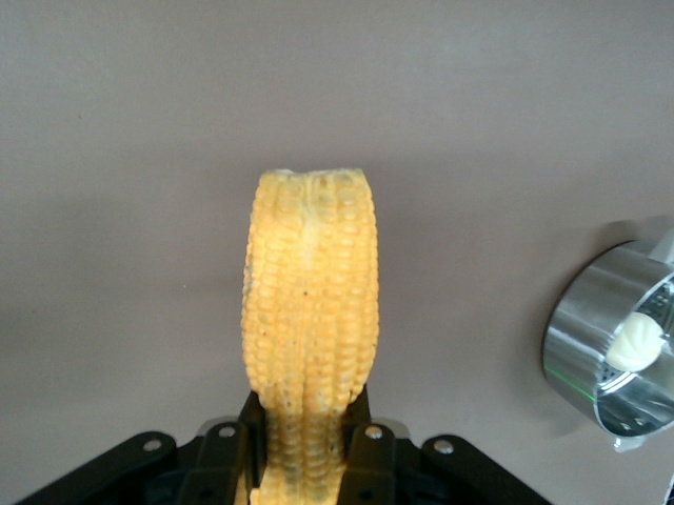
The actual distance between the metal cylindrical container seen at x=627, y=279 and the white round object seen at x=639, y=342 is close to 11.4 cm.
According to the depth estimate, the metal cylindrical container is 44.5 cm from the camera.
